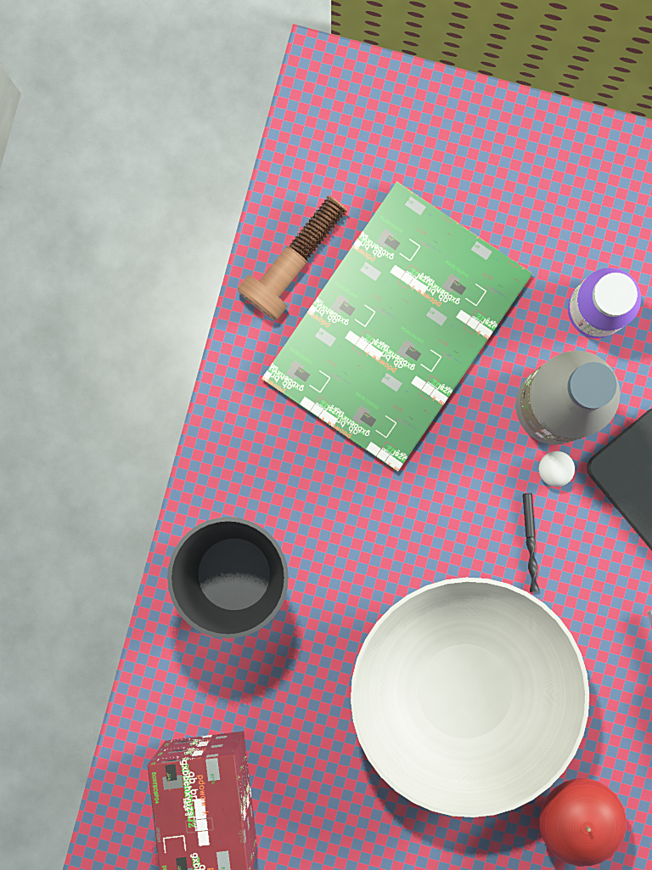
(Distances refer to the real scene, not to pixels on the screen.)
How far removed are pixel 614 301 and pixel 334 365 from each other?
0.729ft

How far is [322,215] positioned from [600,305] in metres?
0.225

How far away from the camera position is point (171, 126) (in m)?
2.351

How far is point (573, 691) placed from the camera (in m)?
1.558

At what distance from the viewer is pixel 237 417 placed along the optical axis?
1.607 metres

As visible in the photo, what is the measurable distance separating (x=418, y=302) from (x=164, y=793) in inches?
16.52

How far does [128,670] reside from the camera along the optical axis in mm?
1599

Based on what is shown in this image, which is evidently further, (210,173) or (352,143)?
(210,173)

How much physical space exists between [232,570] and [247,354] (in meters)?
0.163

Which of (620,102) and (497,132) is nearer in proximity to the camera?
(497,132)

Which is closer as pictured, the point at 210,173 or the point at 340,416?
the point at 340,416

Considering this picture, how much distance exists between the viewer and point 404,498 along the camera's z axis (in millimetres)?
1605

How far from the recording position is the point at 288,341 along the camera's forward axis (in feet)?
5.244

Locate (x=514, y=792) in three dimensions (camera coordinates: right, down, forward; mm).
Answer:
(137, 261, 1553)

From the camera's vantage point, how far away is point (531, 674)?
1589 mm

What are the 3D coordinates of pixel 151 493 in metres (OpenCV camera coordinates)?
(-0.191, 0.064, 2.334)

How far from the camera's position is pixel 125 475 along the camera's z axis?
7.661ft
